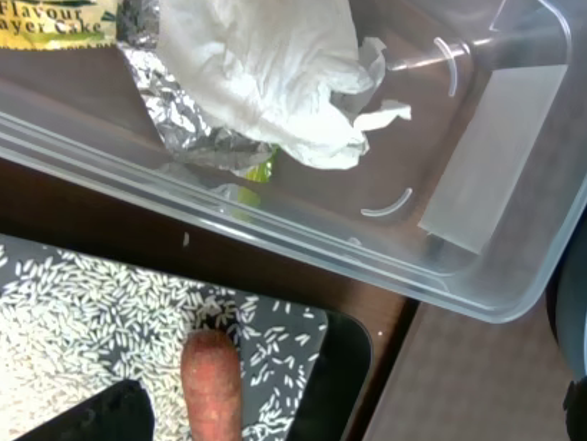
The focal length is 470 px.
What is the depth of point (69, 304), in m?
0.208
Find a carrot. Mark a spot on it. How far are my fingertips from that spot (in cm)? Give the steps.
Where the fingertips would meet: pixel (350, 403), depth: about 9.5 cm
Carrot: pixel (211, 361), depth: about 21.1 cm
Ahead = object depth - fingertip depth = 21.1 - 9.5 = 11.6 cm
Right of the fingertips: about -6.5 cm
Down from the fingertips: about 2.2 cm
Total distance = sqrt(ahead^2 + right^2 + down^2) = sqrt(11.6^2 + (-6.5)^2 + 2.2^2) = 13.5 cm
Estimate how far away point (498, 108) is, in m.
0.227
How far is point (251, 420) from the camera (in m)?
0.253
